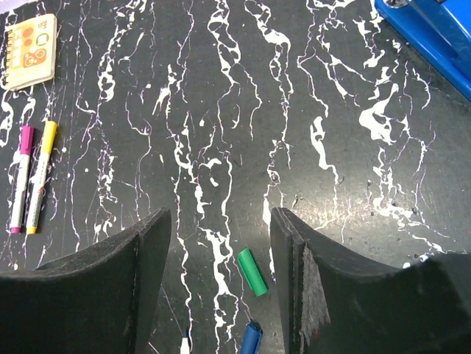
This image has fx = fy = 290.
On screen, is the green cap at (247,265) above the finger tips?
no
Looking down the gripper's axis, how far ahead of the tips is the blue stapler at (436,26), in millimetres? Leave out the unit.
165
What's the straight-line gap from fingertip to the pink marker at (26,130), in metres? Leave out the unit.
0.359
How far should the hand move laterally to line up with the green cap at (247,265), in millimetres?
19 right
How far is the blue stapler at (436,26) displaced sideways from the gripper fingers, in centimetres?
17.7 right
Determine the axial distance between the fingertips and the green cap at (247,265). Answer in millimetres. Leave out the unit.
24
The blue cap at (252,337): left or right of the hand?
right
